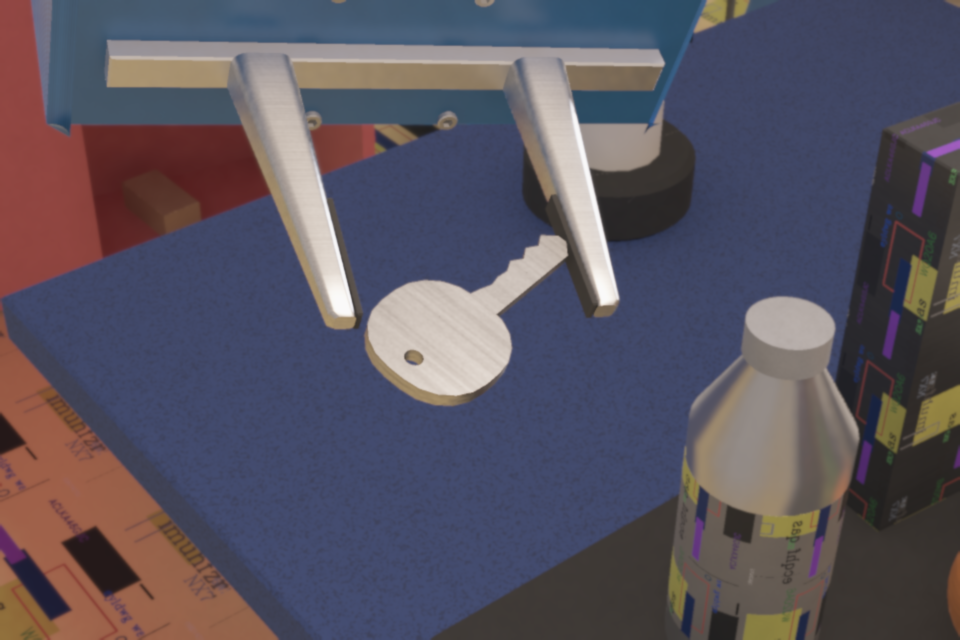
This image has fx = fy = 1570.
Input: what depth is the key @ <454, 330> at
(Unit: centimetres)
Output: 31.2 centimeters
Input: Would you say the bottle @ <763, 485> is behind pixel <325, 11>, depth-wise, from the camera's view?
Output: yes
Input: distance the bottle @ <763, 485> and the key @ <454, 330>
(Unit: centimetres)
Output: 25.6 centimeters
Input: Is pixel <670, 212> nearer than 200 centimeters to the camera or not?
Output: yes
Input: Could you estimate how far pixel <12, 10> is from the camera? (Unit: centimetres)
Output: 175.6 centimeters
